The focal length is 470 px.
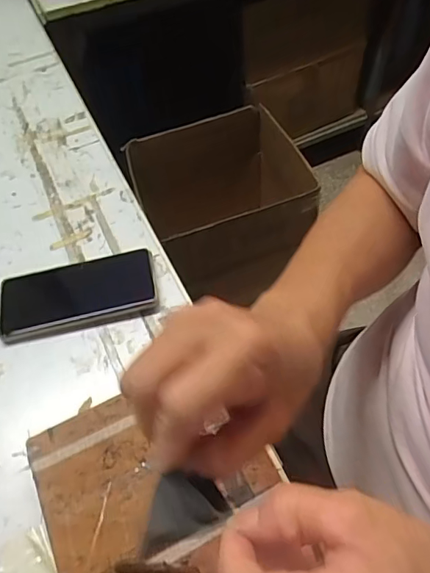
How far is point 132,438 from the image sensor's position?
16.21 inches

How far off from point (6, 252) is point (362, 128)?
136.3cm

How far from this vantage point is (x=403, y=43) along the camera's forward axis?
1464mm

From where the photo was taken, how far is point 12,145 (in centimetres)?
64.9

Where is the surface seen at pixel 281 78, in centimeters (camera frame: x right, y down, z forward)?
(17.9, -56.4, 124.0)

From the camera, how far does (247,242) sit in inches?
41.07

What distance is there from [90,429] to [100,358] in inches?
2.87

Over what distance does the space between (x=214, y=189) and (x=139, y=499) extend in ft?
3.428

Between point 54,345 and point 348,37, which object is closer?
point 54,345

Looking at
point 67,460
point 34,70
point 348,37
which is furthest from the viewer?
point 348,37

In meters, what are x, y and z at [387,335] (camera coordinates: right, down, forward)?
(0.144, 0.040, 0.395)

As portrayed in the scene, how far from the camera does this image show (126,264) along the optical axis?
52.2 cm

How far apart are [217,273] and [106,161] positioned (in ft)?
1.679

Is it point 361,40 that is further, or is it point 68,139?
point 361,40

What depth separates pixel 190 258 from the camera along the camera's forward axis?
101.4cm

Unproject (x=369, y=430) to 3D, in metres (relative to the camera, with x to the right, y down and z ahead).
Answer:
(0.123, 0.114, 0.380)

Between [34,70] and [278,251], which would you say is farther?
[278,251]

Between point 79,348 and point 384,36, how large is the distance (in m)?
1.353

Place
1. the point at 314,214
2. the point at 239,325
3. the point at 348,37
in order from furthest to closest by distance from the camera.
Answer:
the point at 348,37
the point at 314,214
the point at 239,325

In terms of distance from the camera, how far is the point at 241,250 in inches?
41.50

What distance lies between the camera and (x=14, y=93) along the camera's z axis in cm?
70.4

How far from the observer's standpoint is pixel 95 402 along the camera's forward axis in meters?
0.450

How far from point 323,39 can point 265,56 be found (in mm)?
160
